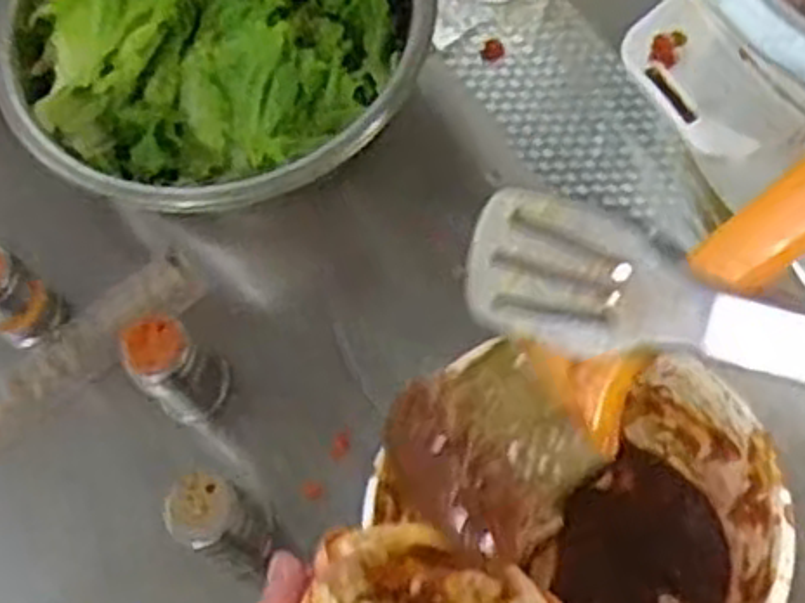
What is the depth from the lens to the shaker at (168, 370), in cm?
66.5
